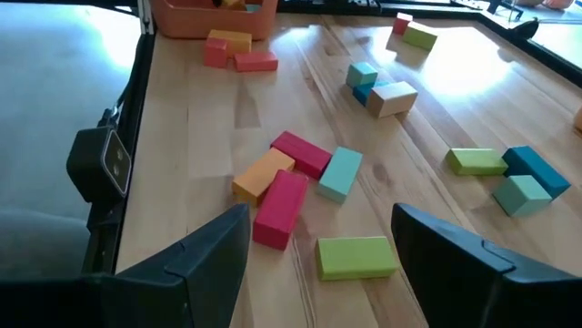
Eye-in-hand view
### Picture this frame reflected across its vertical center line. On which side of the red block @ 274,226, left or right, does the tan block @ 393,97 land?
Left.

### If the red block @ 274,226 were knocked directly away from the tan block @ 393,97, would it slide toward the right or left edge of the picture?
Left.

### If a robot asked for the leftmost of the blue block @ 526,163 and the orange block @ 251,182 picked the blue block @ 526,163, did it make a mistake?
Yes.

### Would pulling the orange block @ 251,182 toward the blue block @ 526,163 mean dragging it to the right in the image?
Yes.

